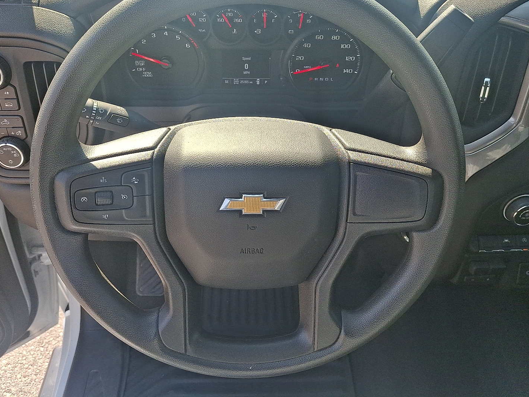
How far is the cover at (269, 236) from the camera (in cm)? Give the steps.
Opposite edges: (164, 203), (338, 203)
True size ≈ 16.8 cm
Size in pixels = 338 − 164 = 174 px
Focal length ≈ 430 px
Depth = focal length × true size ÷ size in pixels = 430 × 16.8 ÷ 174 = 41.5 cm
